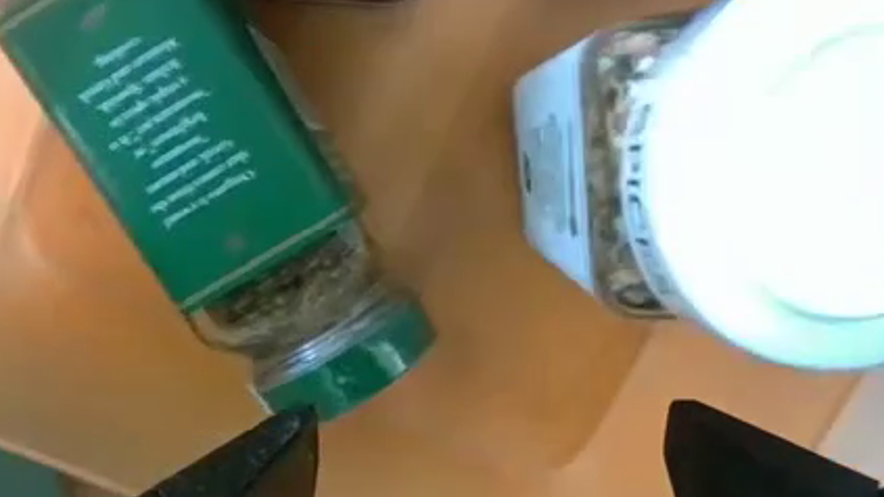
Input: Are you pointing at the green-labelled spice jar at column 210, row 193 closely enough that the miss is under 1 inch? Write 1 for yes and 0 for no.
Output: 0
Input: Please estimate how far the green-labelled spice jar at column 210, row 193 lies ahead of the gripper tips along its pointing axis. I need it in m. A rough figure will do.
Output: Around 0.04 metres forward.
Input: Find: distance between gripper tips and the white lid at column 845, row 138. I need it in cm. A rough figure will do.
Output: Around 6 centimetres to the white lid at column 845, row 138.
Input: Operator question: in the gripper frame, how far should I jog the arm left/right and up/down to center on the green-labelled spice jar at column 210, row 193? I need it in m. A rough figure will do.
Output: It's 0.05 metres left and 0.03 metres up.
